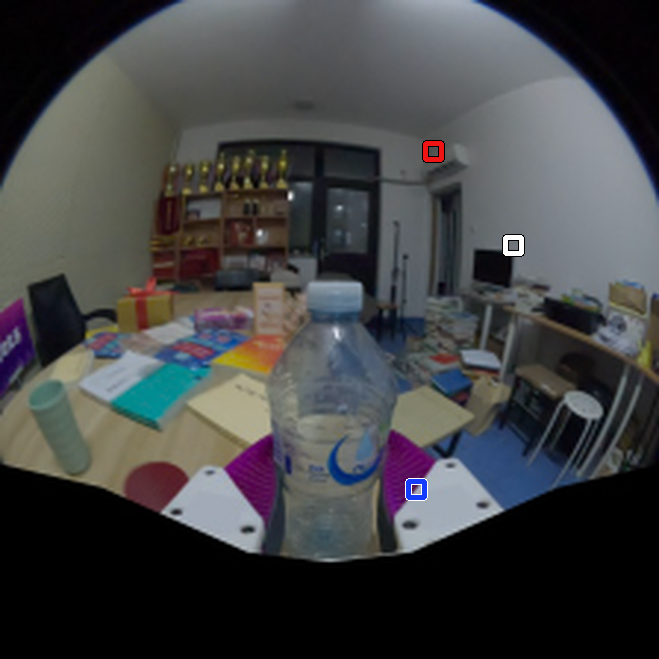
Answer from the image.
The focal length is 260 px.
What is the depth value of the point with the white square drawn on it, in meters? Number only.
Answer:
1.91
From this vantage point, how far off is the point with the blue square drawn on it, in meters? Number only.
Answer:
0.08
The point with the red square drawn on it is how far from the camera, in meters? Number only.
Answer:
3.02
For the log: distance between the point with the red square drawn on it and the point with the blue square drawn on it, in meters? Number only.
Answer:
4.34
